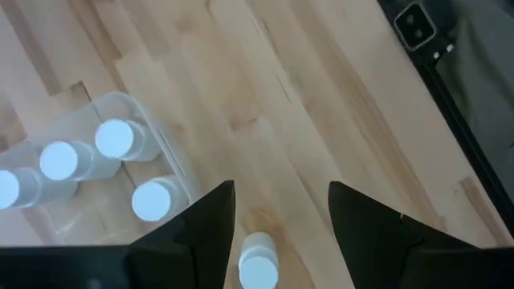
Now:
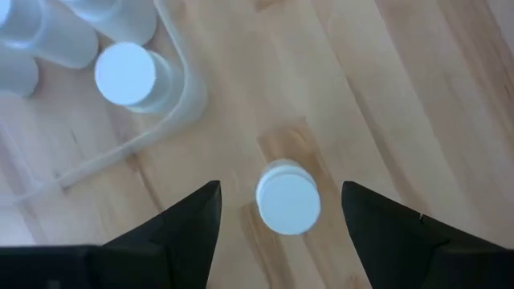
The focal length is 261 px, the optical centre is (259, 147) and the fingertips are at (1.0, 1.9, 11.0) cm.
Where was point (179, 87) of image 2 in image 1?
[183, 196]
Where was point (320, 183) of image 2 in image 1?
[284, 247]
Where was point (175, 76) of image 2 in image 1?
[180, 191]
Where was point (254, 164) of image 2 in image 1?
[237, 238]
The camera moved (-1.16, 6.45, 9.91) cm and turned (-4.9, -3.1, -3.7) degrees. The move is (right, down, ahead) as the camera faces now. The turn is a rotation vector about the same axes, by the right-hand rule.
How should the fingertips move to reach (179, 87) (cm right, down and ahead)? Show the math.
Match in image 1: (183, 196)
Lens distortion: small
Corrected for the turn = (183, 196) rotated by (4.9, 3.1, 3.7) degrees = (197, 168)
Shift in y = 168 - 87 = 81 px
Pixels from centre = 168 - 147 = 21 px
Depth = (focal length * move down - pixels from centre * move ahead) / shift = (261 * 6.45 - 21 * 9.91) / 81 = (1683.45 - 208.11) / 81 = 1475.34 / 81 = 18.2 cm
Right of the camera = (x - centre x) * depth / focal length = (179 - 259) * 18.2 / 261 = -5.6 cm
Down from the camera = (y - centre y) * depth / focal length = (87 - 147) * 18.2 / 261 = -4.2 cm
Offset = (right, down, depth) - fingertips = (-5.6, -4.2, 18.2) - (1.0, 1.9, 11.0) = (-6.6, -6.1, 7.2) cm
Between the fingers? no
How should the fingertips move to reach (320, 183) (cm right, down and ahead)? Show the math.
Match in image 1: (284, 247)
Lens distortion: small
Corrected for the turn = (284, 247) rotated by (4.9, 3.1, 3.7) degrees = (292, 224)
Shift in y = 224 - 183 = 41 px
Pixels from centre = 224 - 147 = 77 px
Depth = (focal length * move down - pixels from centre * move ahead) / shift = (261 * 6.45 - 77 * 9.91) / 41 = (1683.45 - 763.07) / 41 = 920.38 / 41 = 22.4 cm
Right of the camera = (x - centre x) * depth / focal length = (320 - 259) * 22.4 / 261 = 5.2 cm
Down from the camera = (y - centre y) * depth / focal length = (183 - 147) * 22.4 / 261 = 3.1 cm
Offset = (right, down, depth) - fingertips = (5.2, 3.1, 22.4) - (1.0, 1.9, 11.0) = (4.2, 1.2, 11.4) cm
Between the fingers? no
